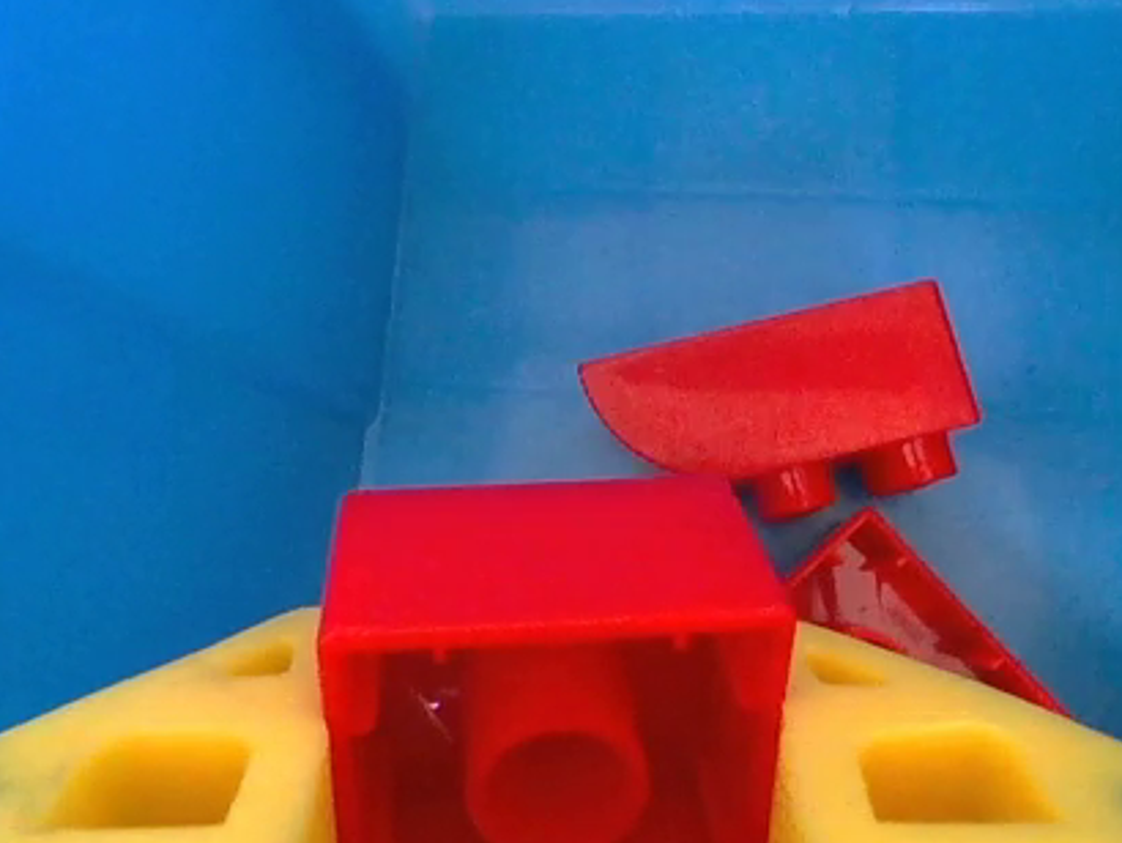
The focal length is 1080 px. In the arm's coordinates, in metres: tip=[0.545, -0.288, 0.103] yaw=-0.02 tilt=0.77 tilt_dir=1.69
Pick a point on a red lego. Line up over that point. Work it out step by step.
Red lego: pixel (548, 592)
Going straight down, the gripper lands at: (551, 682)
Offset right in the picture ≈ 0.003 m
Offset up in the picture ≈ 0.006 m
Picture right, in the arm's axes = (cos(yaw), sin(yaw)) = (cos(-0.02), sin(-0.02)) = (1.000, -0.020)
Picture up, in the arm's axes = (-sin(yaw), cos(yaw)) = (0.020, 1.000)
Move = offset right × picture right + offset up × picture up = 0.003 × (1.000, -0.020) + 0.006 × (0.020, 1.000) = (0.003, 0.006) m
Target = tip + move = (0.545, -0.288) + (0.003, 0.006) = (0.548, -0.282) m
Length of the move = √(0.003² + 0.006²) = 0.007 m
Lined up to begin with (within 0.02 m)? 0.007 < 0.02, so yes
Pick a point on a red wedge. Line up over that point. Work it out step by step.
Red wedge: pixel (784, 387)
Going straight down, the gripper lands at: (551, 682)
Offset right in the picture ≈ 0.024 m
Offset up in the picture ≈ 0.033 m
Picture right, in the arm's axes = (cos(yaw), sin(yaw)) = (cos(-0.02), sin(-0.02)) = (1.000, -0.020)
Picture up, in the arm's axes = (-sin(yaw), cos(yaw)) = (0.020, 1.000)
Move = offset right × picture right + offset up × picture up = 0.024 × (1.000, -0.020) + 0.033 × (0.020, 1.000) = (0.025, 0.033) m
Target = tip + move = (0.545, -0.288) + (0.025, 0.033) = (0.570, -0.255) m
Length of the move = √(0.025² + 0.033²) = 0.041 m
Lined up to begin with (within 0.02 m)? 0.041 ≥ 0.02, so no
